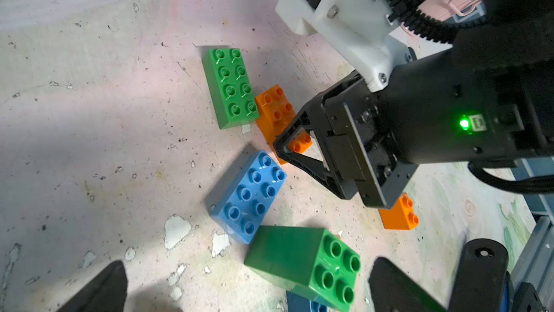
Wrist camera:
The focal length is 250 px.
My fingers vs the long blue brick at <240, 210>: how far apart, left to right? left by 0.6 centimeters
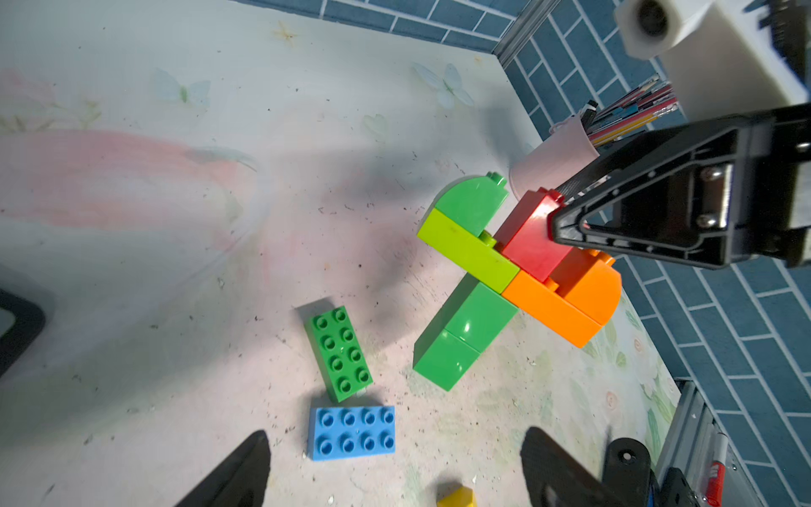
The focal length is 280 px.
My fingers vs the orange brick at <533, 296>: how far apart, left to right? right by 8.7 centimeters
